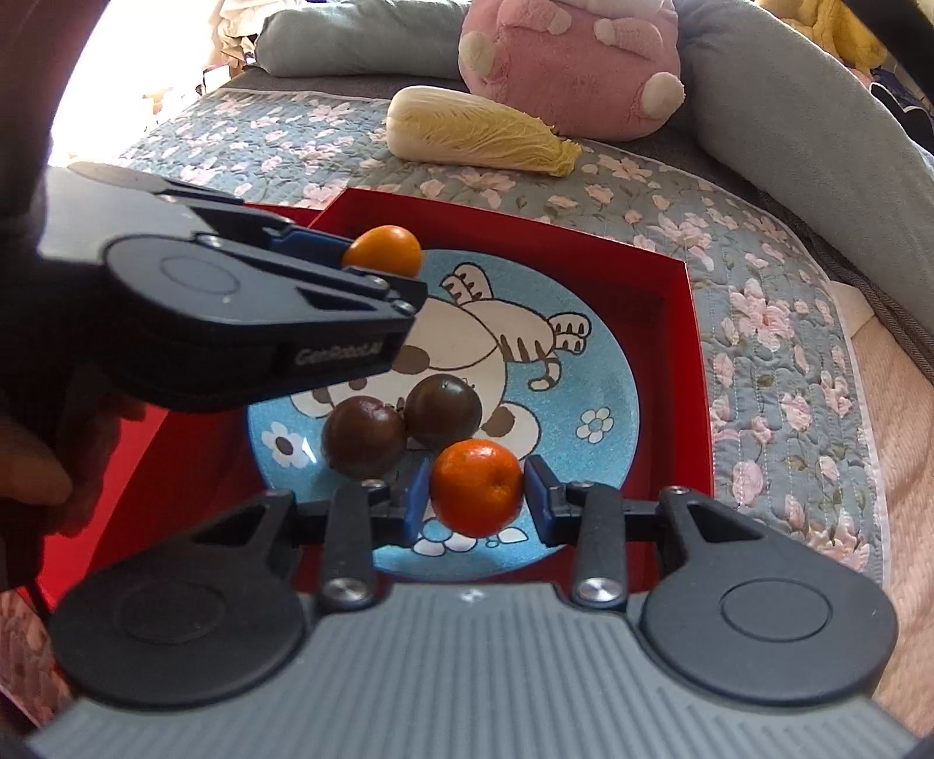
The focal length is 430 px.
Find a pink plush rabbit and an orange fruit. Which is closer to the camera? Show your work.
Pink plush rabbit: pixel (591, 67), depth ≈ 42.3 cm
Orange fruit: pixel (474, 486), depth ≈ 13.2 cm
Compare the depths: 13.2 < 42.3
Closer to the camera: orange fruit
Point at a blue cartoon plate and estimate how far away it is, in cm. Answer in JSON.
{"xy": [549, 372], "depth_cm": 25.8}
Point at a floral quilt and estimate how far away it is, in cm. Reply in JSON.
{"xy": [795, 462], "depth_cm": 22.5}
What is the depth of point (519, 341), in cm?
27.2
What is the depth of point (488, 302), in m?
0.283
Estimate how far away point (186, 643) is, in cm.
3.8
